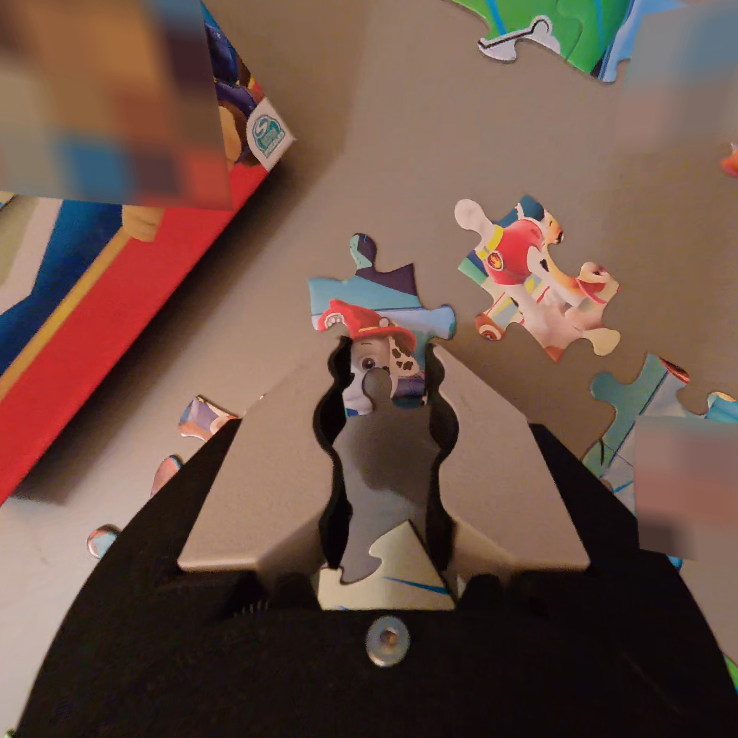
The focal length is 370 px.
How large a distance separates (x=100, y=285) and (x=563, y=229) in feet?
0.560

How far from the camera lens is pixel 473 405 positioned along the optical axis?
0.099 meters

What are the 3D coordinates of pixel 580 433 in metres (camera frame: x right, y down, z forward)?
(0.091, 0.028, 0.153)

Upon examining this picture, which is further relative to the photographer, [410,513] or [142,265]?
[410,513]

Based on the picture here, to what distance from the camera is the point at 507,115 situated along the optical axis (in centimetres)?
15.9

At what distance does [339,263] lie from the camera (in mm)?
157

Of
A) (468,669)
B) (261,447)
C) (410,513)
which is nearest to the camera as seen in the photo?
(468,669)

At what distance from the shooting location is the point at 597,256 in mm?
156

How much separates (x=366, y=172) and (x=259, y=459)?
12.7cm

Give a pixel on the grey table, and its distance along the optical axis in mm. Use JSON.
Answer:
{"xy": [431, 133], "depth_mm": 159}

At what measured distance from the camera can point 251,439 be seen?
9.1 centimetres

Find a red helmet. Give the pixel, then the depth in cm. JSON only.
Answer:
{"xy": [367, 323], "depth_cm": 15.5}

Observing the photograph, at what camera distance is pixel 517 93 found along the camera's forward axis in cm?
15.9

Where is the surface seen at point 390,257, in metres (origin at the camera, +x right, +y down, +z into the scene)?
(0.010, -0.046, 0.157)

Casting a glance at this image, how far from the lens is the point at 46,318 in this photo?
11.4 cm

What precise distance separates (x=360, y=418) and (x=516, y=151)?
0.130m

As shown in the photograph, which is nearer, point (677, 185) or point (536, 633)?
point (536, 633)

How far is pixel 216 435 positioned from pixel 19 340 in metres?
0.068

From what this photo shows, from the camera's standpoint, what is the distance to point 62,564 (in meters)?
0.151
